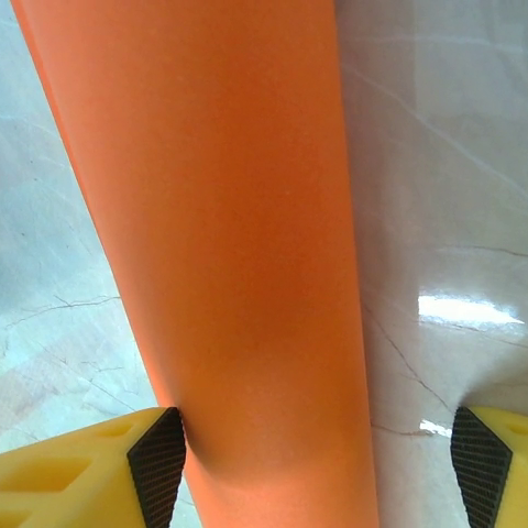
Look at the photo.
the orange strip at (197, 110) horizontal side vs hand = left
